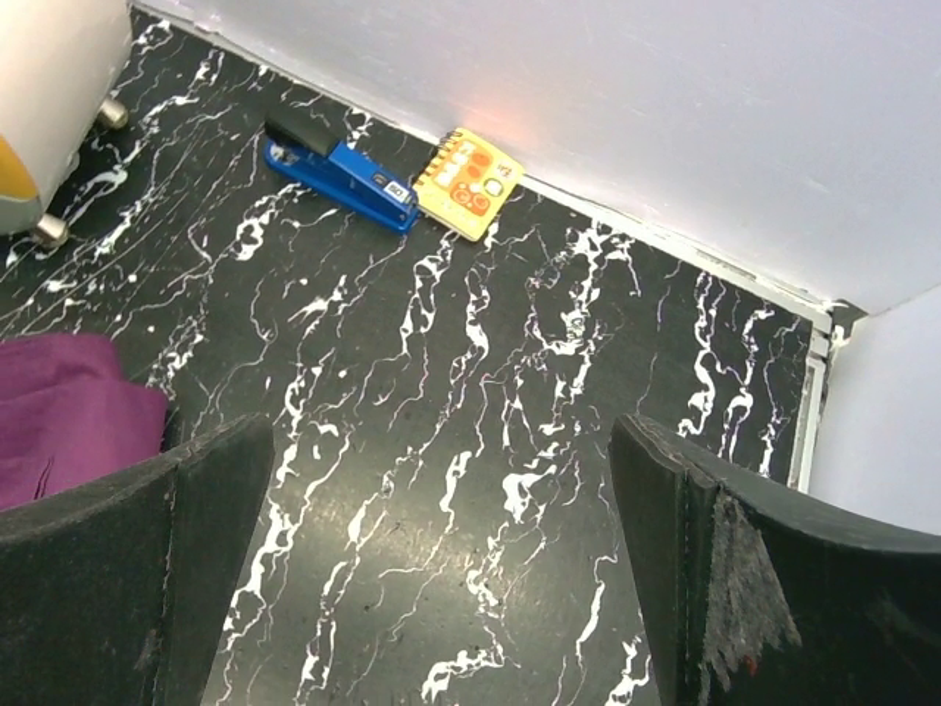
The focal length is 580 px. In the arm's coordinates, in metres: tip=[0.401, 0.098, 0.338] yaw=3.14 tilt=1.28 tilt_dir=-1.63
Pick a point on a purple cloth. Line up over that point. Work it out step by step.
Purple cloth: pixel (77, 425)
Where the gripper would land: (379, 541)
Error right in the picture ≈ -0.193 m
Error up in the picture ≈ 0.060 m
Picture right, in the arm's axes = (cos(yaw), sin(yaw)) = (cos(3.14), sin(3.14)) = (-1.000, 0.002)
Picture up, in the arm's axes = (-sin(yaw), cos(yaw)) = (-0.002, -1.000)
Move = error right × picture right + error up × picture up = -0.193 × (-1.000, 0.002) + 0.060 × (-0.002, -1.000) = (0.193, -0.060) m
Goal = tip + move = (0.401, 0.098) + (0.193, -0.060) = (0.594, 0.038) m
Distance to move = √(0.193² + (-0.060)²) = 0.202 m
Lined up to begin with (within 0.02 m)? 0.202 ≥ 0.02, so no
